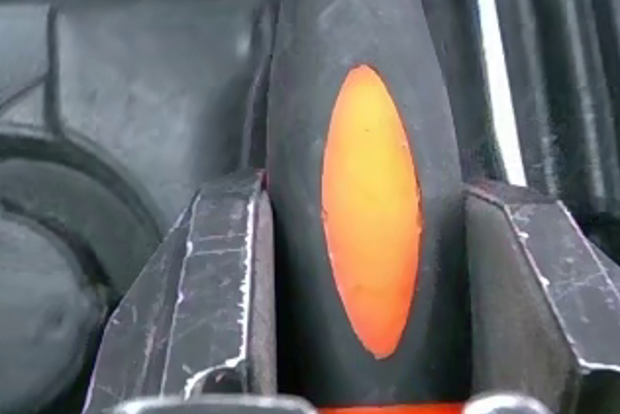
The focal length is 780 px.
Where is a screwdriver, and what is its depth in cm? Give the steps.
Location: (365, 185)
Endpoints: (273, 60), (436, 55)
Size in the image = √((436 − 273)² + (60 − 55)²) = 163 px
Actual size ≈ 1.9 cm
Depth = focal length × actual size ÷ size in the image = 780 × 1.9 ÷ 163 = 9.1 cm
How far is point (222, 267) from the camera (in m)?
0.069
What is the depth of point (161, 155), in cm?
11.7
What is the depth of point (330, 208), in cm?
8.4
